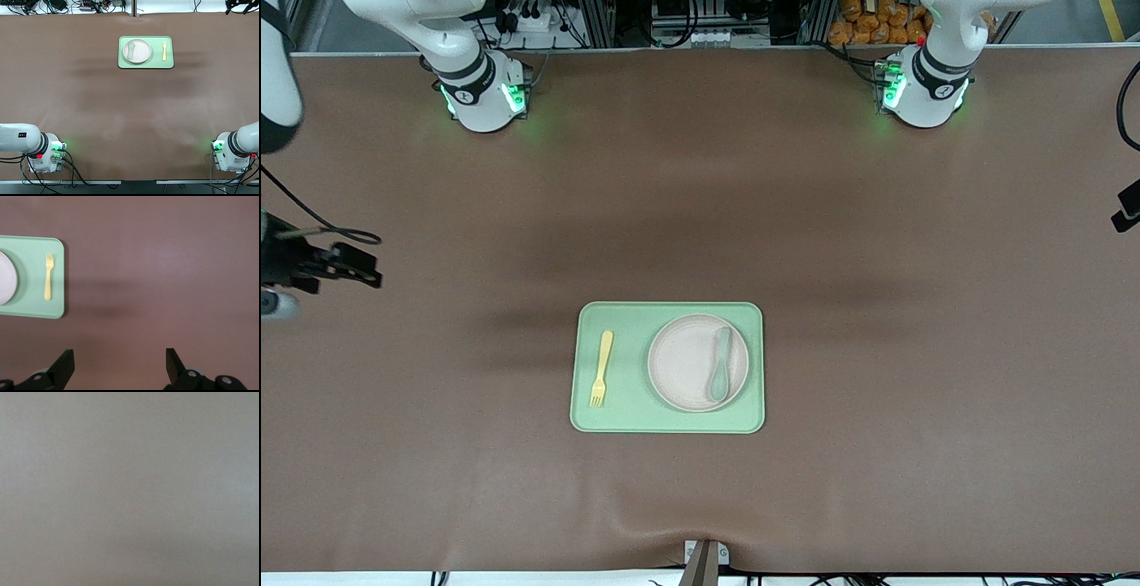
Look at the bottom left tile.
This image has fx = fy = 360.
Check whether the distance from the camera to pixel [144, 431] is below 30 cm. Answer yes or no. No.
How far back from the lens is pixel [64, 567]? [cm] 61.9 cm from the camera.
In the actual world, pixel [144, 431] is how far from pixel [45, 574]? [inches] The distance is about 11.8 in.
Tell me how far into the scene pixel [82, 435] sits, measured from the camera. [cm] Somewhere near 62.9 cm.
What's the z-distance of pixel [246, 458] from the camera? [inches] About 26.5 in from the camera.
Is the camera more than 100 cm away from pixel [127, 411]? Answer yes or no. No.
